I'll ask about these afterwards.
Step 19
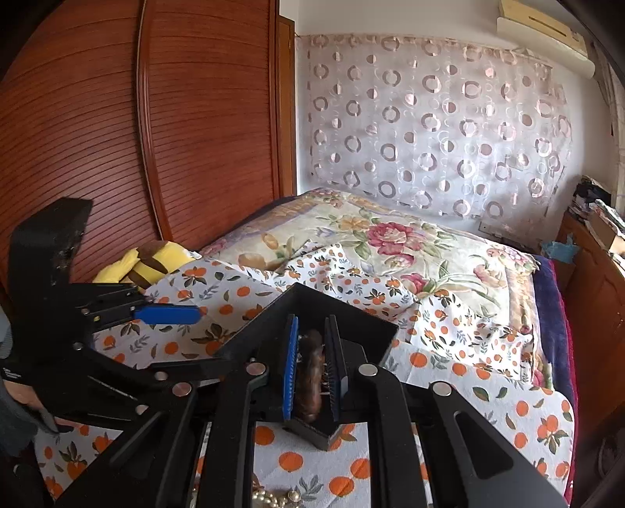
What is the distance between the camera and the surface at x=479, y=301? ~66.3 cm
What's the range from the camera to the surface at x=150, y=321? ~16.3 cm
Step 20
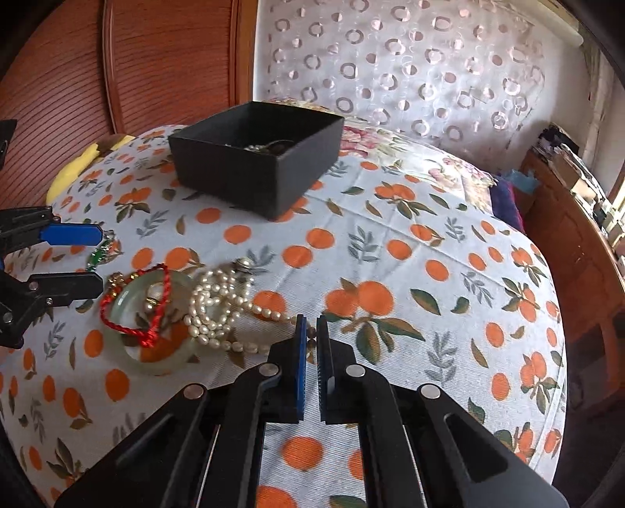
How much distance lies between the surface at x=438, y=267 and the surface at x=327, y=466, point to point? ~15.8 cm
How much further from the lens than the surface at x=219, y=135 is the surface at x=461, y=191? ~57.7 cm
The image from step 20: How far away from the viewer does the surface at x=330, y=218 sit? ~19.4 cm
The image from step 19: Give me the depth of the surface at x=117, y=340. ~25.3 cm
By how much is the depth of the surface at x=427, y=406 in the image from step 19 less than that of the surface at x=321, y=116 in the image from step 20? 15.7 cm
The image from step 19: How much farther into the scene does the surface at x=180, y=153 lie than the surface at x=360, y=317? ~51.0 cm
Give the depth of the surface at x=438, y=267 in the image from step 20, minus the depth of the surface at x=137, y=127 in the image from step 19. -39.9 cm
